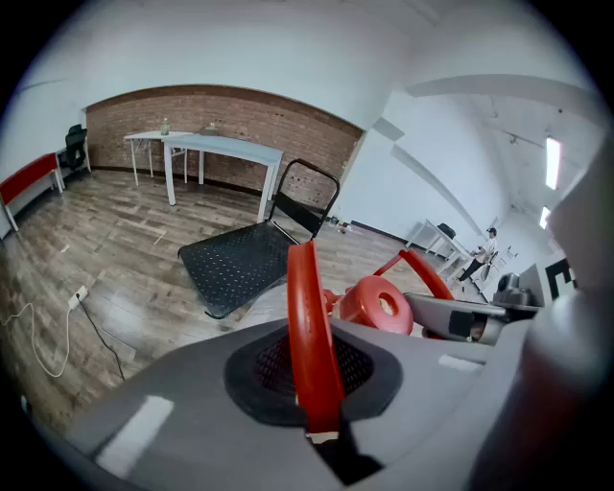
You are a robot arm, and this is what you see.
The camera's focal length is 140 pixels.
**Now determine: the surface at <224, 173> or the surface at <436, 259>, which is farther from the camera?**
the surface at <436, 259>

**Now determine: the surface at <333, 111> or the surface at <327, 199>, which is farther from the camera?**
the surface at <327, 199>

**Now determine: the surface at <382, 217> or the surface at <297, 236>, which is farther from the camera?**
the surface at <382, 217>

